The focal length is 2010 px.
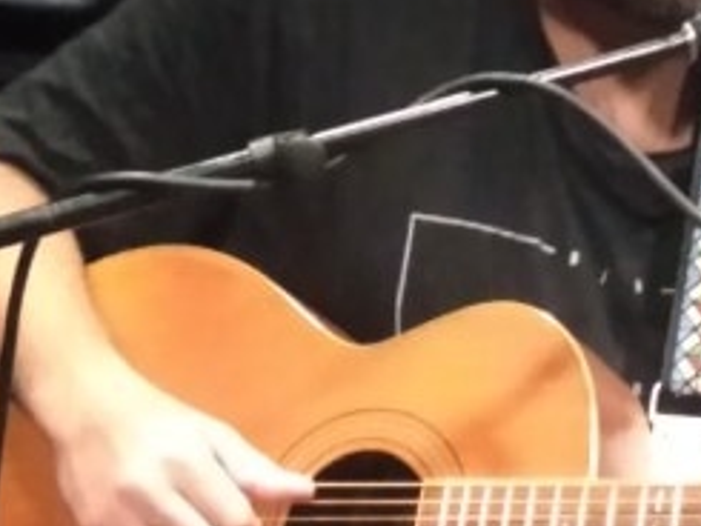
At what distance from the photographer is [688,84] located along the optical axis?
141 centimetres

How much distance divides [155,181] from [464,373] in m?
0.37

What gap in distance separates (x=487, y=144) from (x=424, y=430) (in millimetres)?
220

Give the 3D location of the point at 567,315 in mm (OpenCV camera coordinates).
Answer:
(152, 37, 1403)

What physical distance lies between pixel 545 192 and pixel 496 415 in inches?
7.3

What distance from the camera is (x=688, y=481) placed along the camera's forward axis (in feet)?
4.09

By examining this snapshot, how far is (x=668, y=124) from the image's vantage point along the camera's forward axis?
142 cm

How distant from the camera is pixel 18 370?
1416 mm

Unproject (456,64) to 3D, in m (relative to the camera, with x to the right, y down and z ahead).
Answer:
(0.08, -0.14, 1.45)

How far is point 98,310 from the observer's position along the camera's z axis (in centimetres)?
147

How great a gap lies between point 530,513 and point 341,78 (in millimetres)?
393

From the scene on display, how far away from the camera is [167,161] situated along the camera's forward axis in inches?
60.5

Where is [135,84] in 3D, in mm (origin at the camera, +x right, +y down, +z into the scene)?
(-160, -134, 1524)

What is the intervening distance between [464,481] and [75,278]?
352mm

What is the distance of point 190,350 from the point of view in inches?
56.2

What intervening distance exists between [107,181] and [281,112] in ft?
1.64

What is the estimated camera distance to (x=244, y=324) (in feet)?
4.66

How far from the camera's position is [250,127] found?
5.02 ft
